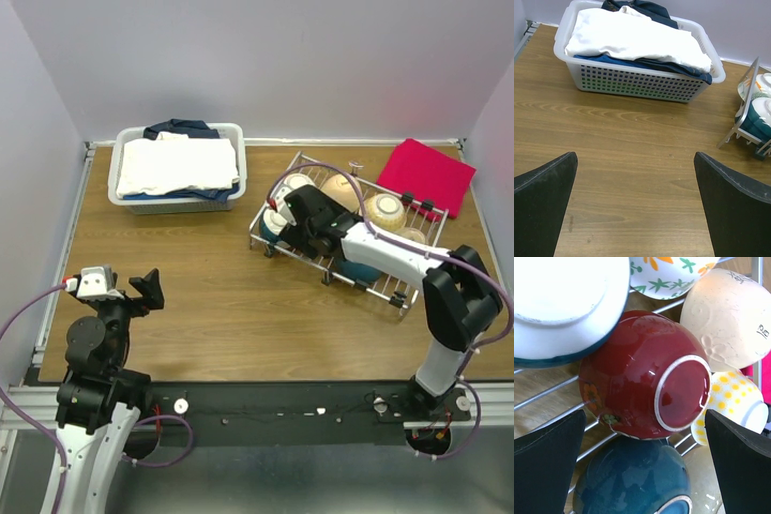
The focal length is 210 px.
> how far the red bowl at (635, 380) from gripper fingers
No need to be exact.
1 in
